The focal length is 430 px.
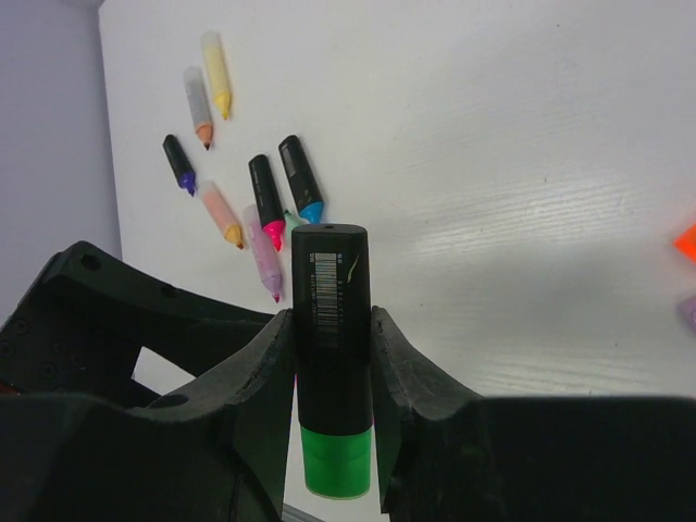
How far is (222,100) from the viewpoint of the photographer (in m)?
0.459

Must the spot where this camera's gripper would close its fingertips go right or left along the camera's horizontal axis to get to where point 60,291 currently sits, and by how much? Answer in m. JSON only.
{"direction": "left", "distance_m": 0.108}

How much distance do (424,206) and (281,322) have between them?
8.34 inches

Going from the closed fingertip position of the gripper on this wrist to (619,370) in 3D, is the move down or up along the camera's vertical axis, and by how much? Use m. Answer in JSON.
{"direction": "down", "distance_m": 0.041}

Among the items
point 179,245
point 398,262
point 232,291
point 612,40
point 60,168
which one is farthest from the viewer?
point 60,168

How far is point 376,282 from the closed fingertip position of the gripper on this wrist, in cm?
20.2

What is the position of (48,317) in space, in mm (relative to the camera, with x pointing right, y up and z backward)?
(-115, -20, -162)

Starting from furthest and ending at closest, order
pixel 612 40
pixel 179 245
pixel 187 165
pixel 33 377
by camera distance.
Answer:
pixel 179 245, pixel 187 165, pixel 612 40, pixel 33 377

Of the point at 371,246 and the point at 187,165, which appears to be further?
the point at 187,165

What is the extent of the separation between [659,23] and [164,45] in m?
0.544

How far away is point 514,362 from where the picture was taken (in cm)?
27.8

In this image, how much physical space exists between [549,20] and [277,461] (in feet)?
0.916

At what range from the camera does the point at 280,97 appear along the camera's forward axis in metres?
0.412

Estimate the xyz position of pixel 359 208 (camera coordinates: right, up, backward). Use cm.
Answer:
(0.8, 4.6, -35.7)

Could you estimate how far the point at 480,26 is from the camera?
27.9 cm

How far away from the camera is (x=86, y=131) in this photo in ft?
2.231

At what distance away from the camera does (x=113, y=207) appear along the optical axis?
0.703 m

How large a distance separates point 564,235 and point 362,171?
0.539ft

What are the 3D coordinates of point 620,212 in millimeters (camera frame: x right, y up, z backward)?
(149, 28, -234)

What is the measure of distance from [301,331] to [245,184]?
347 mm

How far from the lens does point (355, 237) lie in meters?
0.132

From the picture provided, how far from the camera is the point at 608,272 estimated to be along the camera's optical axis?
0.787ft

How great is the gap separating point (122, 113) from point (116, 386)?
60.8 centimetres

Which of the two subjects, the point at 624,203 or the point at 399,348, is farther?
the point at 624,203

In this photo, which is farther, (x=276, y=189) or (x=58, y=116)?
(x=58, y=116)

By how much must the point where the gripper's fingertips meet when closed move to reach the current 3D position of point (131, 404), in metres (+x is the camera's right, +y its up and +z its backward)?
(-0.086, -0.039, -0.029)

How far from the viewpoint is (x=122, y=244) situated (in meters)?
0.682
